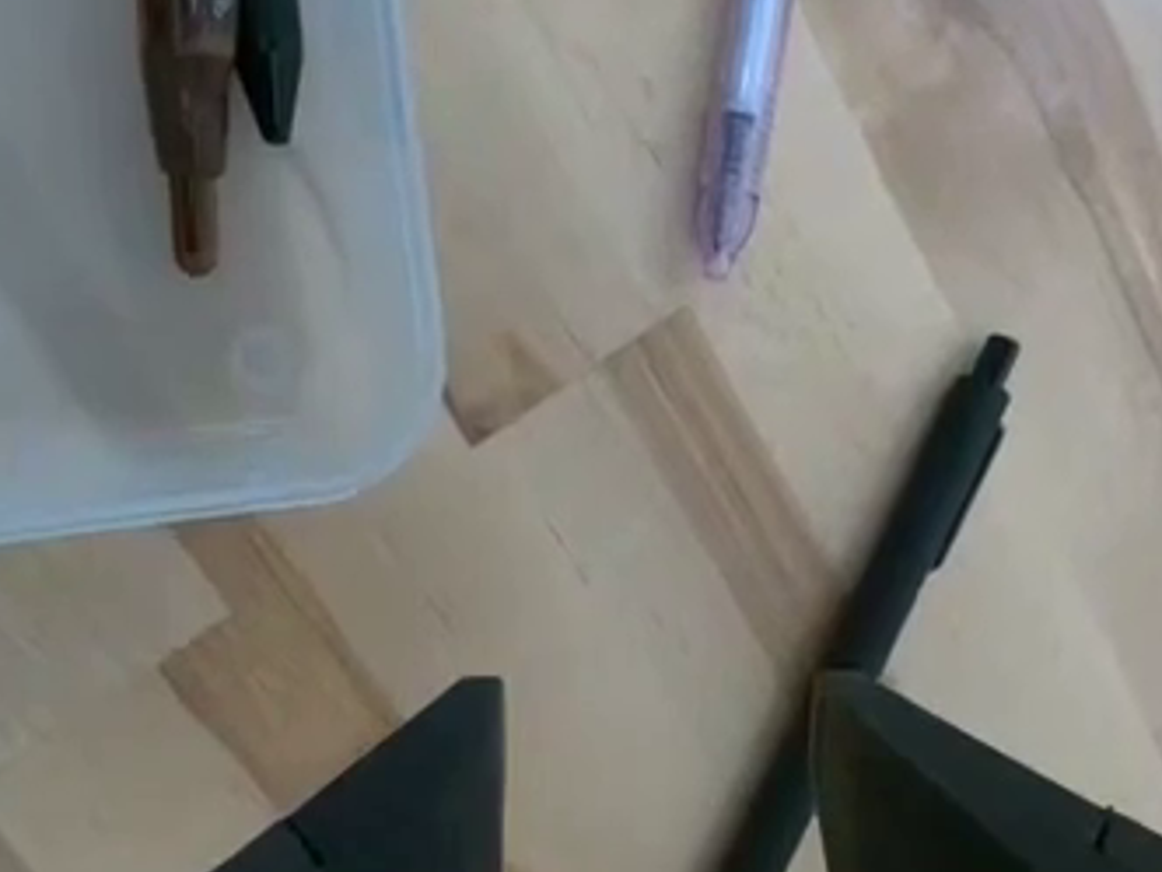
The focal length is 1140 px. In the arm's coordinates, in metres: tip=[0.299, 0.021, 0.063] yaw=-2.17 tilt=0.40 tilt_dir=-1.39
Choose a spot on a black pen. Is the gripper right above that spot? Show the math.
Black pen: pixel (890, 583)
Spot straight below the gripper: (496, 623)
Error right in the image ≈ 0.071 m
Error up in the image ≈ 0.005 m
Image right, in the arm's axes = (cos(yaw), sin(yaw)) = (cos(-2.17), sin(-2.17)) = (-0.564, -0.826)
Image up, in the arm's axes = (-sin(yaw), cos(yaw)) = (0.826, -0.564)
Move = error right × image right + error up × image up = 0.071 × (-0.564, -0.826) + 0.005 × (0.826, -0.564) = (-0.036, -0.061) m
Target = tip + move = (0.299, 0.021) + (-0.036, -0.061) = (0.263, -0.040) m
Distance to move = √((-0.036)² + (-0.061)²) = 0.071 m
Lined up (within 0.02 m)? 0.071 ≥ 0.02, so no
